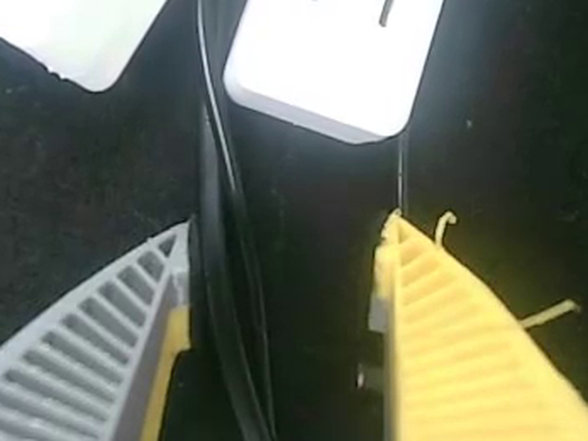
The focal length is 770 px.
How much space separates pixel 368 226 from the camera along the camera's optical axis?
14.6 centimetres

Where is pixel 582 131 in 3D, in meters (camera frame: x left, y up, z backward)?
(-0.057, 0.018, -0.153)

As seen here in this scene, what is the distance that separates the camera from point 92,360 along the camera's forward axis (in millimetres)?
101

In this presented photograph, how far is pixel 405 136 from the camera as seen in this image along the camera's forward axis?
5.77 inches

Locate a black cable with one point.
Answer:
(234, 387)

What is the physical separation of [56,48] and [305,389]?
0.075 m

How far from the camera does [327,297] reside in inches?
5.73

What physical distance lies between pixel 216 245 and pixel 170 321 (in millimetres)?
23

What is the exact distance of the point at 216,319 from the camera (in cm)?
13.8

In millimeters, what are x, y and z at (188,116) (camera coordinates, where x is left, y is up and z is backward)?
(19, 19, -140)

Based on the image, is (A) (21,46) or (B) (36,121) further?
(B) (36,121)

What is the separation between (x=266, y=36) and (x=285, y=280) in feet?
0.153

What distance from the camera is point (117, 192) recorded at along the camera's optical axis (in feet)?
0.455

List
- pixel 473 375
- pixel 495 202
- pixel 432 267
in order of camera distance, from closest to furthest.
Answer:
pixel 473 375 → pixel 432 267 → pixel 495 202

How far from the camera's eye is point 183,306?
122 millimetres

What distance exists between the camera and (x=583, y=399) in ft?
0.513

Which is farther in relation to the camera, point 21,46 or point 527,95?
point 527,95
